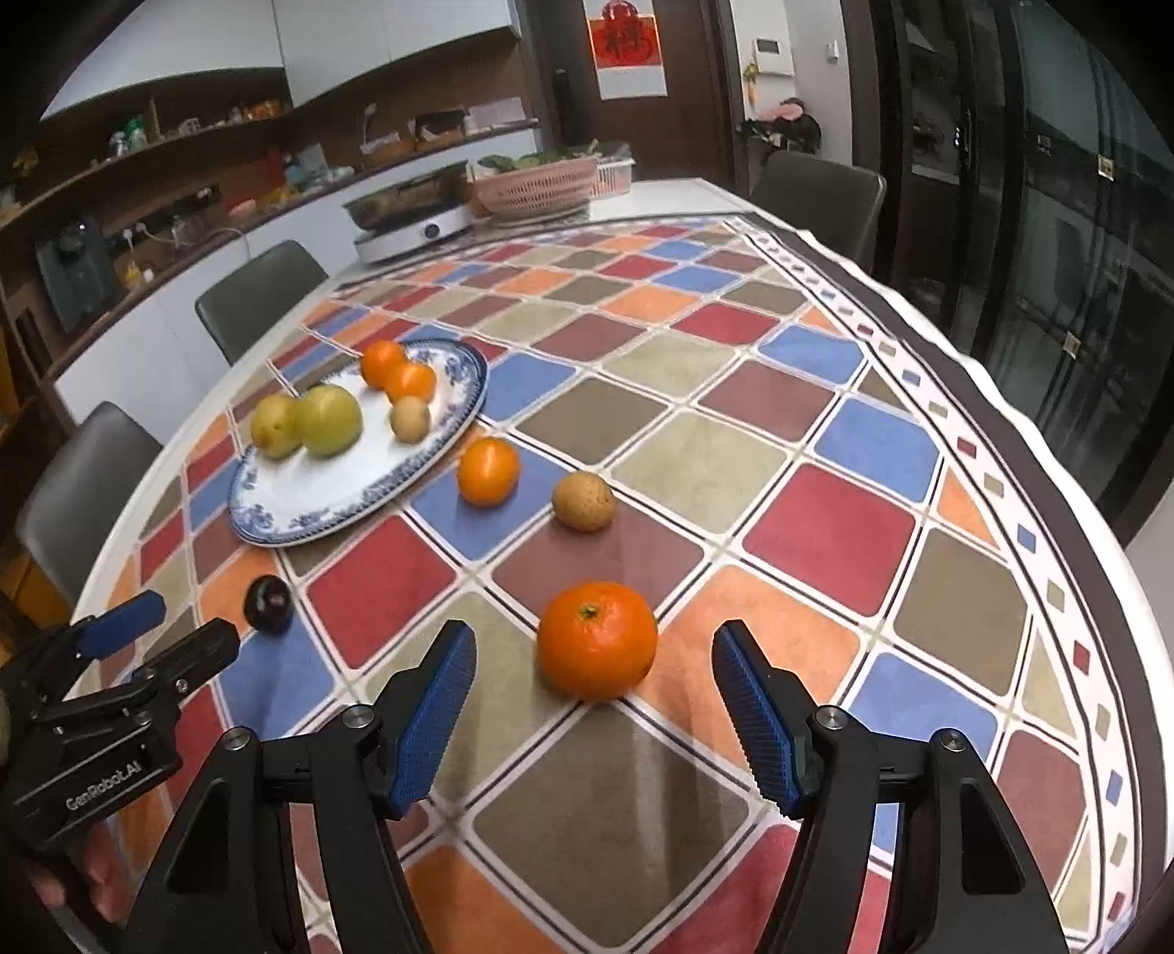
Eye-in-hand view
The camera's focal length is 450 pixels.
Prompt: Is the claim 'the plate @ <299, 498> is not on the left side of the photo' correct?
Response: no

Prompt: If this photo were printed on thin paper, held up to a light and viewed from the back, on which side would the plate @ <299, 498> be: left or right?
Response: right

